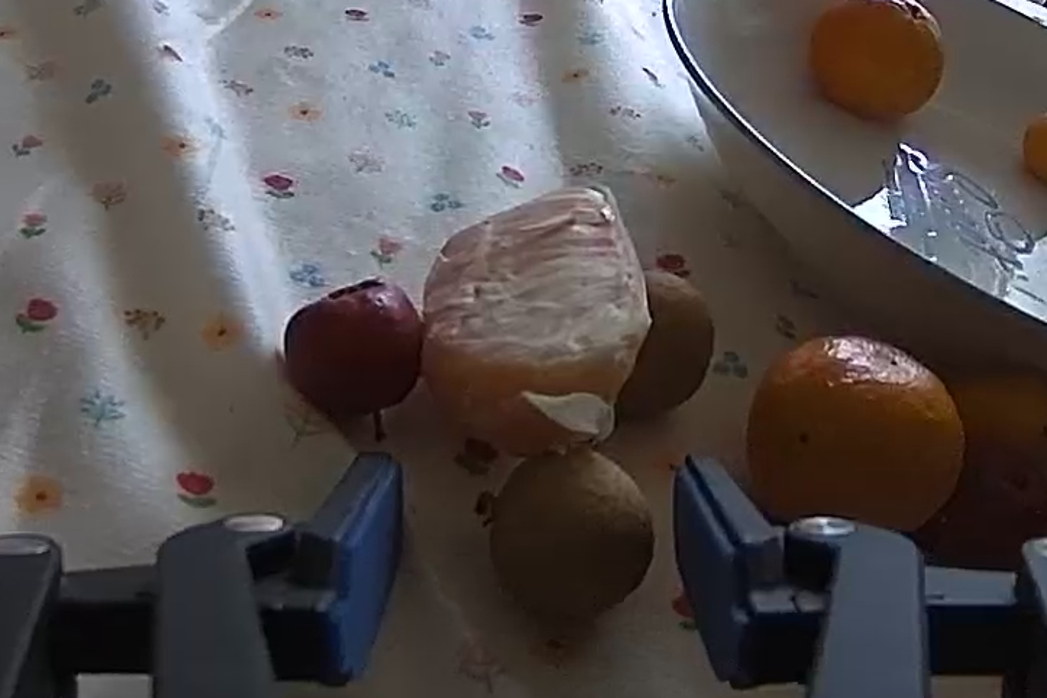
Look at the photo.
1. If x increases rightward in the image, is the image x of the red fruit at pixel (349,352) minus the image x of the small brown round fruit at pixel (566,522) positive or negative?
negative
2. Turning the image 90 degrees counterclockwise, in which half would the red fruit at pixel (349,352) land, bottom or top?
bottom
